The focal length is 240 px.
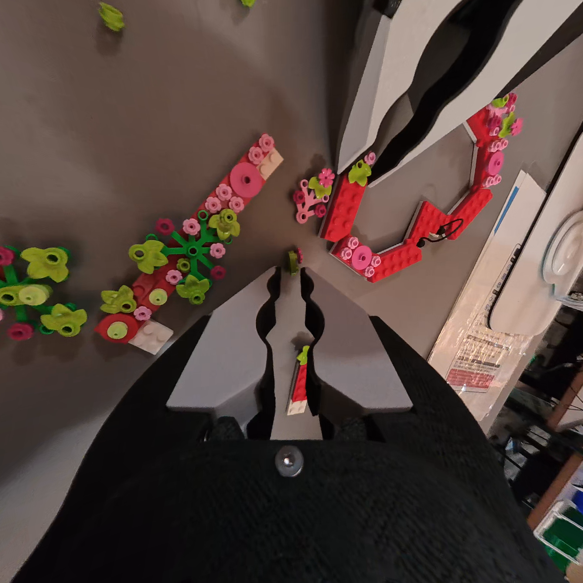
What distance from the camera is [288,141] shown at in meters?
0.133

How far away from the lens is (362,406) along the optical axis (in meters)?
0.064

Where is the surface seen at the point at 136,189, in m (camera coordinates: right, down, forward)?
(-0.072, -0.047, 0.113)

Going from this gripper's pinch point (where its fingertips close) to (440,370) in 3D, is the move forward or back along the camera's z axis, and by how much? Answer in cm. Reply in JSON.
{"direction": "forward", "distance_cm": 12.1}

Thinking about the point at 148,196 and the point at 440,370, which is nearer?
the point at 148,196

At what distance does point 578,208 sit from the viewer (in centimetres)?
27.4

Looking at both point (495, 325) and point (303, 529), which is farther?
point (495, 325)

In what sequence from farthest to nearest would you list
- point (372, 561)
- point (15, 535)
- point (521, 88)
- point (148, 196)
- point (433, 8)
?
point (521, 88) → point (15, 535) → point (148, 196) → point (433, 8) → point (372, 561)

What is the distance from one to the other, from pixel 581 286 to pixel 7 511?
3.361m

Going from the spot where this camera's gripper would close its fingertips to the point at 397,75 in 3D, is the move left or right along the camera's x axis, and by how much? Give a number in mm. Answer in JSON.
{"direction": "right", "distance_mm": 44}

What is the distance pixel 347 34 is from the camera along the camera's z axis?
5.00 inches

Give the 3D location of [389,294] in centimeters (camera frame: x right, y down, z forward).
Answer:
(8.2, 0.3, 20.5)

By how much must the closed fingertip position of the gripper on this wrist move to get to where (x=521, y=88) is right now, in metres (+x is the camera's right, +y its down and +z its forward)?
(0.176, -0.141, 0.034)

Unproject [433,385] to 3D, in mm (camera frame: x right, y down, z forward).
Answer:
(40, 27, 69)

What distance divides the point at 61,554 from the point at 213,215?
0.366 feet

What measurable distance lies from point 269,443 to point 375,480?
22mm

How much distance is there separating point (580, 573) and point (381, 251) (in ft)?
6.222

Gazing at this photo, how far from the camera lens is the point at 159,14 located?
3.84 inches

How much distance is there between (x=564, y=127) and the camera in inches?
8.80

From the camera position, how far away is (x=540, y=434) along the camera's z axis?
299.1cm

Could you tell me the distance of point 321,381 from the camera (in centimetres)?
7.1

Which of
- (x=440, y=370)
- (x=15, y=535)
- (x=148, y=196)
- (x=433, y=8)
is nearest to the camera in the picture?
(x=433, y=8)

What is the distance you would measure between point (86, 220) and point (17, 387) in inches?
3.54

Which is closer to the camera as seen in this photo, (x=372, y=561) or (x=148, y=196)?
(x=372, y=561)

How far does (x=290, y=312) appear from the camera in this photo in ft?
0.558

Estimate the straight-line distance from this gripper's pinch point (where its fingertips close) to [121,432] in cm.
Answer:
11.3
